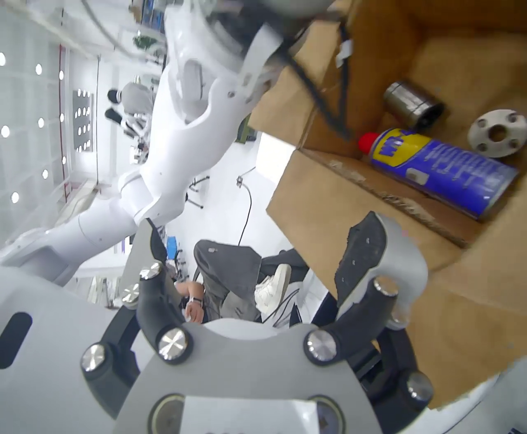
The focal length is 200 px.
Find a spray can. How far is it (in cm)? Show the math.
Pixel: (439, 176)
Edges: (426, 193), (450, 145)
Span in the image = sqrt((450 - 426)^2 + (193 - 145)^2) = 54 px
Actual span: about 6.2 cm
Depth = focal length * actual span / span in the image = 200 * 6.2 / 54 = 23.0 cm
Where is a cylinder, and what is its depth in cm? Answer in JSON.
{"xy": [413, 102], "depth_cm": 25.6}
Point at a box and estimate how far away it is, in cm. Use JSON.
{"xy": [313, 198], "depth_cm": 26.8}
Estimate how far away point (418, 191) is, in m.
0.245
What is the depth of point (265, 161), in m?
0.671
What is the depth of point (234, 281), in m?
0.847
